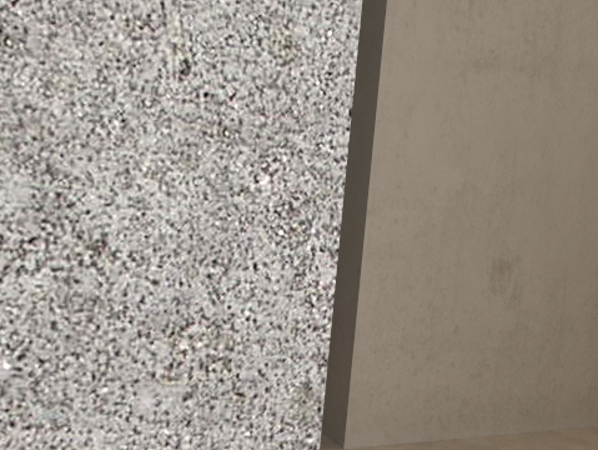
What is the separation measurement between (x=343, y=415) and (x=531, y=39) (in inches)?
64.8

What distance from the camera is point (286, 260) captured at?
0.51 meters

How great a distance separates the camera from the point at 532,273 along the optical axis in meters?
4.51

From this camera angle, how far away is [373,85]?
4.13m

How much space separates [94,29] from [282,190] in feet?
0.36

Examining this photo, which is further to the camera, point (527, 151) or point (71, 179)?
point (527, 151)

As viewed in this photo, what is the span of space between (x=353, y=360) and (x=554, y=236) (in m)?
1.01

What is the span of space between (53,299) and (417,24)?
3.77 metres

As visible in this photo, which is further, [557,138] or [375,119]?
[557,138]

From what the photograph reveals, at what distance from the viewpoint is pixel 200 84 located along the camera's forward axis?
48 cm

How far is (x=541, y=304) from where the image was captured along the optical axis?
4.55 meters

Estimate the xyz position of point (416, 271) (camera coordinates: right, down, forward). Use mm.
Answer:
(453, 182, 4284)

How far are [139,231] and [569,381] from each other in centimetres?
442

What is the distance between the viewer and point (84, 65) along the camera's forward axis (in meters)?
0.46

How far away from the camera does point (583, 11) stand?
14.5 ft

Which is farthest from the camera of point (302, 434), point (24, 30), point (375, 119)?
point (375, 119)

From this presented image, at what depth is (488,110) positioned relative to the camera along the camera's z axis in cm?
431

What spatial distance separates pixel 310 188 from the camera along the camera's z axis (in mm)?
511

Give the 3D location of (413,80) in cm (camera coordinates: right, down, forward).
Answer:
(43, -54, 415)

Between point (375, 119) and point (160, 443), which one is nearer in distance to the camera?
point (160, 443)

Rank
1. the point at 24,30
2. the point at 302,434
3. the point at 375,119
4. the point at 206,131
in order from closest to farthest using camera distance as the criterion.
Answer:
the point at 24,30, the point at 206,131, the point at 302,434, the point at 375,119

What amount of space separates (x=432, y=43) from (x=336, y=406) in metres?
1.44

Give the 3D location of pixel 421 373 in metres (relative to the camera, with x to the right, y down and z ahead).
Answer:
(0.48, 0.58, 4.36)
